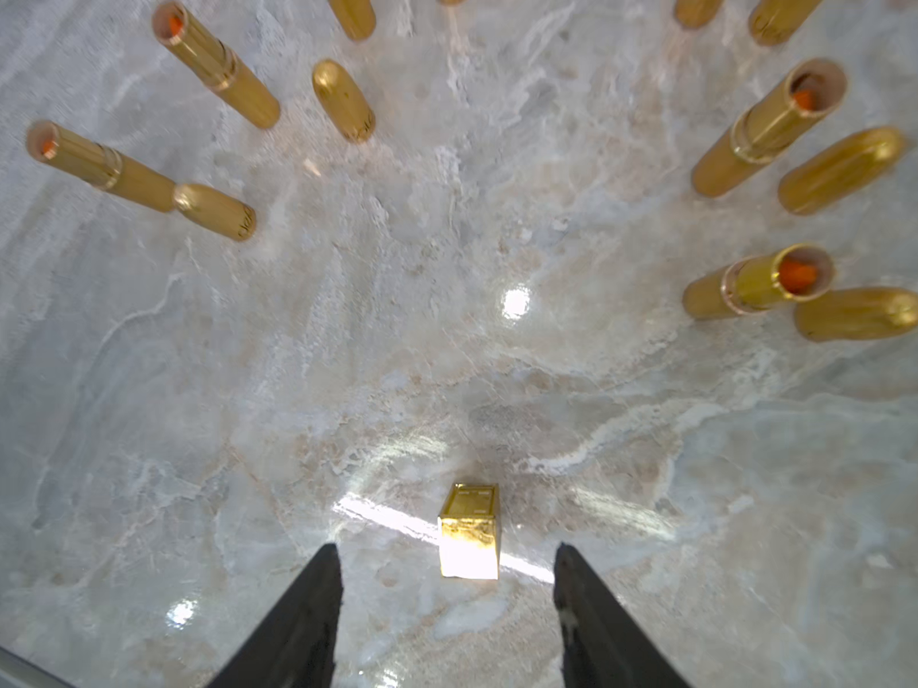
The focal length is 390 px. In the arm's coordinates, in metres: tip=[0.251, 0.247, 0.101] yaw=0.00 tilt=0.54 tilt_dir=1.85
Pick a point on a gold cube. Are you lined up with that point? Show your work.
Gold cube: at (467, 519)
Going straight down, the gripper lands at: (485, 468)
Error right in the image ≈ -0.004 m
Error up in the image ≈ -0.008 m
Image right, in the arm's axes = (cos(yaw), sin(yaw)) = (cos(0.00), sin(0.00)) = (1.000, 0.000)
Image up, in the arm's axes = (-sin(yaw), cos(yaw)) = (0.000, 1.000)
Move = error right * image right + error up * image up = -0.004 * (1.000, 0.000) + (-0.008) * (0.000, 1.000) = (-0.004, -0.008) m
Target = tip + move = (0.251, 0.247) + (-0.004, -0.008) = (0.247, 0.239) m
Distance to move = sqrt((-0.004)^2 + (-0.008)^2) = 0.009 m
Lined up (within 0.02 m)? 0.009 < 0.02, so yes
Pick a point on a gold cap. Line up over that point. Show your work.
Gold cap: at (861, 156)
Going straight down, the gripper lands at: (485, 468)
Error right in the image ≈ 0.133 m
Error up in the image ≈ 0.114 m
Image right, in the arm's axes = (cos(yaw), sin(yaw)) = (cos(0.00), sin(0.00)) = (1.000, 0.000)
Image up, in the arm's axes = (-sin(yaw), cos(yaw)) = (0.000, 1.000)
Move = error right * image right + error up * image up = 0.133 * (1.000, 0.000) + 0.114 * (0.000, 1.000) = (0.133, 0.114) m
Target = tip + move = (0.251, 0.247) + (0.133, 0.114) = (0.384, 0.361) m
Distance to move = sqrt(0.133^2 + 0.114^2) = 0.175 m
Lined up before the move (within 0.02 m)? 0.175 >= 0.02, so no
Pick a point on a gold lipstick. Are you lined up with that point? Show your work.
Gold lipstick: at (203, 53)
Going straight down, the gripper lands at: (485, 468)
Error right in the image ≈ -0.113 m
Error up in the image ≈ 0.166 m
Image right, in the arm's axes = (cos(yaw), sin(yaw)) = (cos(0.00), sin(0.00)) = (1.000, 0.000)
Image up, in the arm's axes = (-sin(yaw), cos(yaw)) = (0.000, 1.000)
Move = error right * image right + error up * image up = -0.113 * (1.000, 0.000) + 0.166 * (0.000, 1.000) = (-0.113, 0.166) m
Target = tip + move = (0.251, 0.247) + (-0.113, 0.166) = (0.138, 0.413) m
Distance to move = sqrt((-0.113)^2 + 0.166^2) = 0.201 m
Lined up (within 0.02 m)? 0.201 >= 0.02, so no
